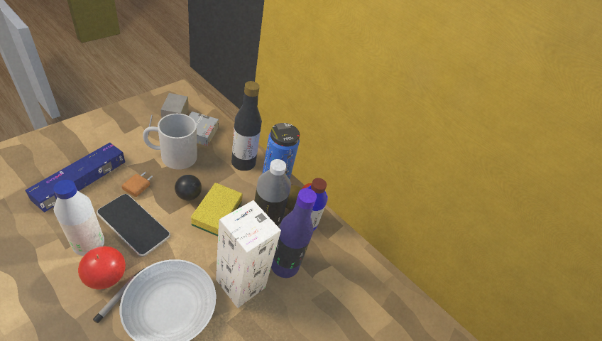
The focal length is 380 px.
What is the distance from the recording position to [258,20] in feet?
6.404

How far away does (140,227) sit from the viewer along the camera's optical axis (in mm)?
757

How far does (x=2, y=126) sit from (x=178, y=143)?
5.860ft

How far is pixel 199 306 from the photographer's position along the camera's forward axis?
67.6 centimetres

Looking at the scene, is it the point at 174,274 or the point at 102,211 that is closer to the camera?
the point at 174,274

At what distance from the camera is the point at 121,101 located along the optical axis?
39.32 inches

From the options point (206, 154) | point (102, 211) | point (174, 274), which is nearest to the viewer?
point (174, 274)

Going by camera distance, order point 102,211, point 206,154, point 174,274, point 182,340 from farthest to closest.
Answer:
point 206,154 > point 102,211 > point 174,274 > point 182,340

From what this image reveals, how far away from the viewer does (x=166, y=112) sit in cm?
94.1

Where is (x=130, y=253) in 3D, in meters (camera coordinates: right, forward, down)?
(-0.328, 0.726, 0.161)

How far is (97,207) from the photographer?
2.553 ft

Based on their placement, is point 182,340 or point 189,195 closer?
point 182,340

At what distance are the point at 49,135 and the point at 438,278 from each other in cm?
113.4

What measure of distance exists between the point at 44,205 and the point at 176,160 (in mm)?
267

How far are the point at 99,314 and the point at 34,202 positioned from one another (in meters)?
0.286

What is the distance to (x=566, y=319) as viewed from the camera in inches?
36.25

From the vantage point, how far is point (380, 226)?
1.247 meters

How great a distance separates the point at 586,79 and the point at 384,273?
1.722 ft

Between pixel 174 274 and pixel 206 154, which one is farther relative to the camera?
pixel 206 154

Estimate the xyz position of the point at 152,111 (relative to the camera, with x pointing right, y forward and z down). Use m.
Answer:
(-0.393, 0.995, -0.155)

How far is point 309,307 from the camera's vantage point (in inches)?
28.44

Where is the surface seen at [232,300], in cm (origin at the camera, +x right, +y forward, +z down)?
(-12.7, 69.7, 24.0)

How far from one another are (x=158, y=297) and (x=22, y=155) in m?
0.466
